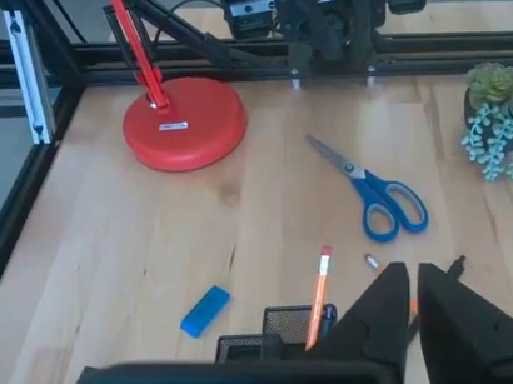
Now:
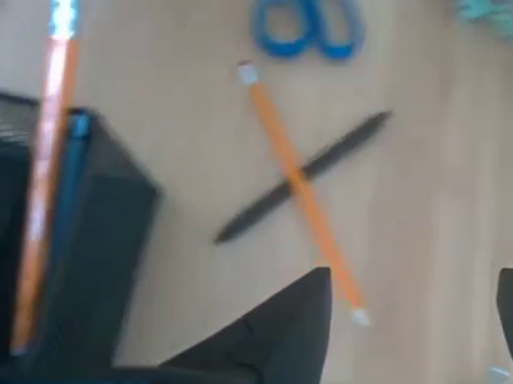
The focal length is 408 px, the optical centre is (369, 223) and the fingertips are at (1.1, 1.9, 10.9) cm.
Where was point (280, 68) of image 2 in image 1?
[388, 249]
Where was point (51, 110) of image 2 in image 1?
[317, 308]
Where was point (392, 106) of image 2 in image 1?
[462, 251]
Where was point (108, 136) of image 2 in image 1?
[335, 315]
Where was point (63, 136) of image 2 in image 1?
[322, 319]
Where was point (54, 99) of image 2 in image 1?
[319, 303]
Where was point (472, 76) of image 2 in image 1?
[507, 214]
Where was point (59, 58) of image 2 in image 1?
[320, 284]
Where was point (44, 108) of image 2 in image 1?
[314, 308]
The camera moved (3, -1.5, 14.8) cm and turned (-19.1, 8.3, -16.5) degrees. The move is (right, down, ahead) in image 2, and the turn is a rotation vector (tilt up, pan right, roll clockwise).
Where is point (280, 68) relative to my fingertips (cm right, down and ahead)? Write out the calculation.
In image 1: (388, 249)
Lens distortion: small
Without the rotation = (388, 249) rotated by (19.1, -8.3, 16.5) degrees = (340, 108)
Parallax in x = 340 − 280 = 60 px
Pixels from centre = 340 − 369 = -29 px
Depth = (focal length × move right − pixels from centre × move ahead) ÷ parallax = (408 × 3 − (-29) × 14.8) ÷ 60 = (1224 − (-429.2)) ÷ 60 = 1653.2 ÷ 60 = 27.6 cm
Right of the camera = (x − centre x) × depth ÷ focal length = (280 − 369) × 27.6 ÷ 408 = -6.0 cm
Down from the camera = (y − centre y) × depth ÷ focal length = (68 − 223) × 27.6 ÷ 408 = -10.5 cm
Offset = (right, down, depth) − fingertips = (-6.0, -10.5, 27.6) − (1.1, 1.9, 10.9) = (-7.1, -12.4, 16.7) cm
Between the fingers? no
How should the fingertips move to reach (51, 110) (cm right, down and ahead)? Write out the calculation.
In image 1: (317, 308)
Lens distortion: small
Without the rotation = (317, 308) rotated by (19.1, -8.3, 16.5) degrees = (253, 145)
Parallax in x = 253 − 51 = 202 px
Pixels from centre = 253 − 369 = -116 px
Depth = (focal length × move right − pixels from centre × move ahead) ÷ parallax = (408 × 3 − (-116) × 14.8) ÷ 202 = (1224 − (-1716.8)) ÷ 202 = 2940.8 ÷ 202 = 14.6 cm
Right of the camera = (x − centre x) × depth ÷ focal length = (51 − 369) × 14.6 ÷ 408 = -11.4 cm
Down from the camera = (y − centre y) × depth ÷ focal length = (110 − 223) × 14.6 ÷ 408 = -4.0 cm
Offset = (right, down, depth) − fingertips = (-11.4, -4.0, 14.6) − (1.1, 1.9, 10.9) = (-12.5, -5.9, 3.7) cm
Between the fingers? no
